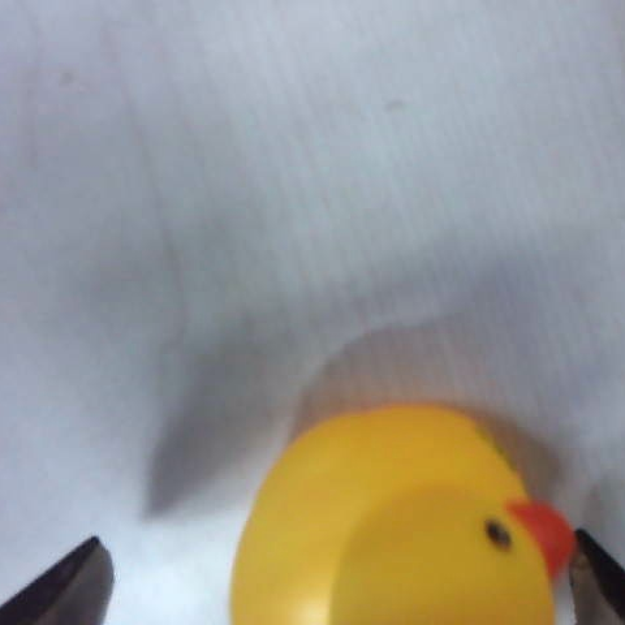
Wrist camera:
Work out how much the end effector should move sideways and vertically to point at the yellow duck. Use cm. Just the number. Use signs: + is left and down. -0.8, -1.7
